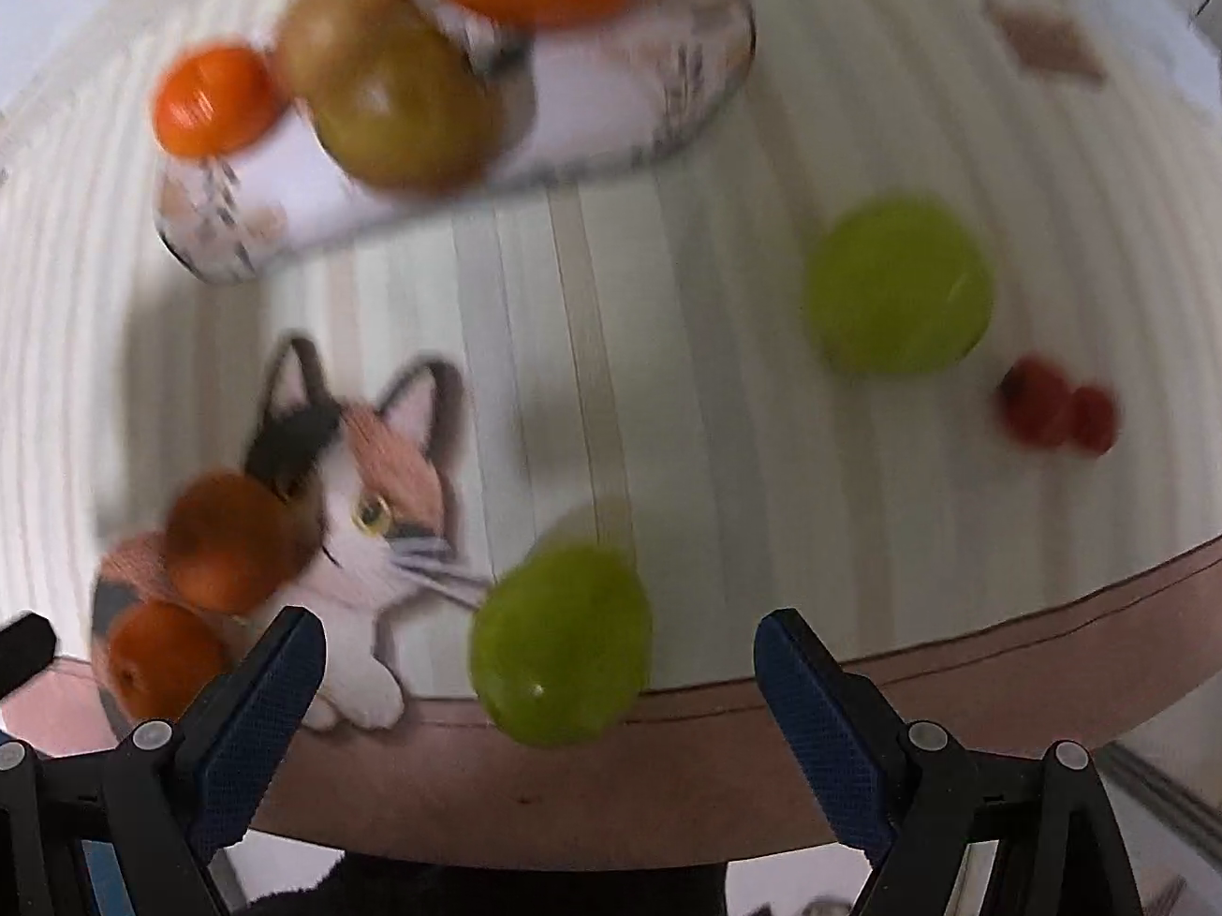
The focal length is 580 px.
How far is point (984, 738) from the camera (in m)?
0.149
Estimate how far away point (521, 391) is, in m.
0.198
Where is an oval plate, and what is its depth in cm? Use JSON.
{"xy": [636, 100], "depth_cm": 18.3}
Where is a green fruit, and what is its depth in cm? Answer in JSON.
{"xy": [561, 629], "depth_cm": 14.7}
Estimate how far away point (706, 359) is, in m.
0.183
